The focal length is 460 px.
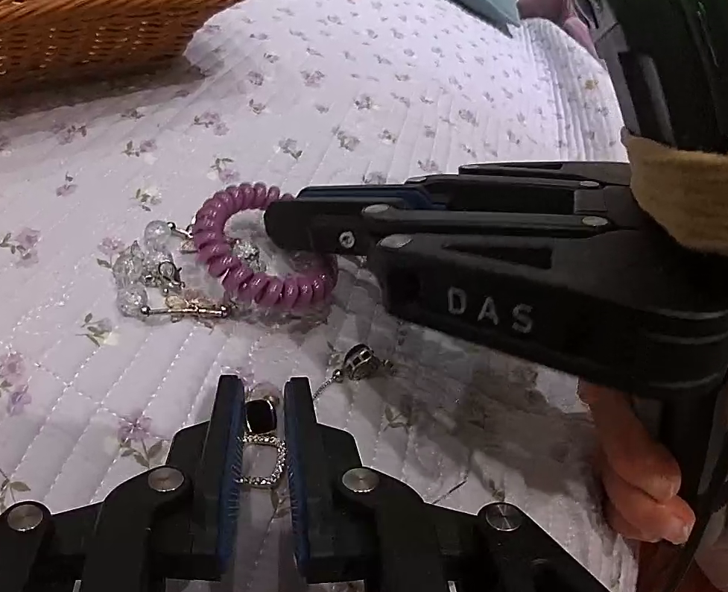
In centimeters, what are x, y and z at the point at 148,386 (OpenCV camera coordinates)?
(-6.0, 2.6, 11.8)

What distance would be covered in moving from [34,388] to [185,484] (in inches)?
2.56

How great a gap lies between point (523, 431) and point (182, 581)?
5.22 inches

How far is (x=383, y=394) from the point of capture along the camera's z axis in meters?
0.151

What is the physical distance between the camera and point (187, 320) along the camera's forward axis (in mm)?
136

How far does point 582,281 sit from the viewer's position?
7.9 centimetres

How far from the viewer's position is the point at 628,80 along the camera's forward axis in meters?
0.083

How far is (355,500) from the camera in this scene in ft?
0.249

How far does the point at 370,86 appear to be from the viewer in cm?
29.2

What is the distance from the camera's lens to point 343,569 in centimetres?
6.8

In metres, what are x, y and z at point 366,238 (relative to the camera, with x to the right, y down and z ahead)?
(0.001, -0.016, 0.133)

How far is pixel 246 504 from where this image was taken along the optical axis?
0.109 meters

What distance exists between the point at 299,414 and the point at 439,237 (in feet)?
0.173

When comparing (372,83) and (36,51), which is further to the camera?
(372,83)

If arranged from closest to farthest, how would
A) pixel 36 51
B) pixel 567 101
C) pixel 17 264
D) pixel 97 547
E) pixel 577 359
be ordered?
pixel 97 547 < pixel 577 359 < pixel 17 264 < pixel 36 51 < pixel 567 101

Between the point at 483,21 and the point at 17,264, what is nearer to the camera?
the point at 17,264

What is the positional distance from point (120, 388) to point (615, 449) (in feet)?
0.522

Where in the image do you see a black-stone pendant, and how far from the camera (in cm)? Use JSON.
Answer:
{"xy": [261, 420], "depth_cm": 12.6}
